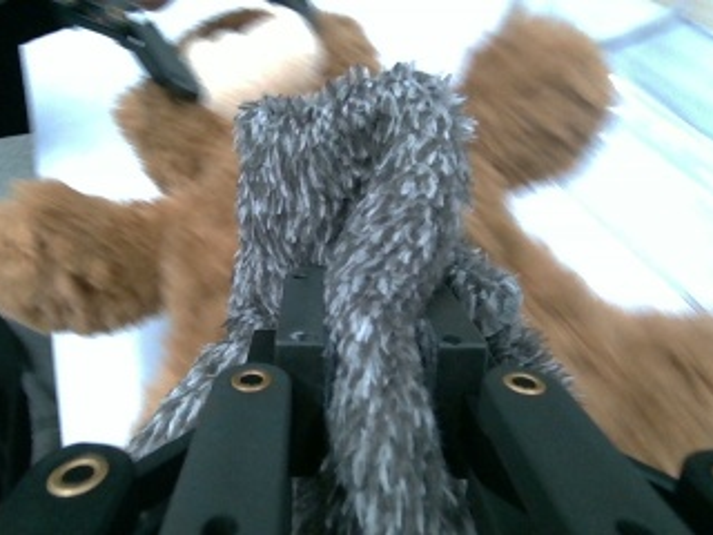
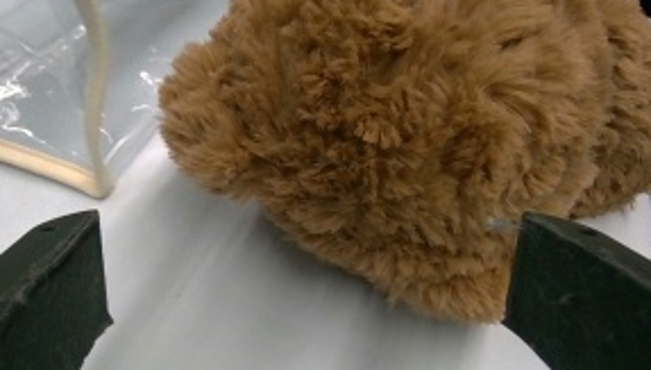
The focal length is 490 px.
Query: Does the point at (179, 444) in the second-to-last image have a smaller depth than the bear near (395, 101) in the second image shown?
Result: Yes
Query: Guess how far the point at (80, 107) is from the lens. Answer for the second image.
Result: 26.6 centimetres
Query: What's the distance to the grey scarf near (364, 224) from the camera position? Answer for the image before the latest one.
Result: 9.1 centimetres
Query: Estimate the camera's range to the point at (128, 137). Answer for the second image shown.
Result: 25.5 centimetres
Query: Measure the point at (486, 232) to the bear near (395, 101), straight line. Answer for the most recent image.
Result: 4.8 centimetres
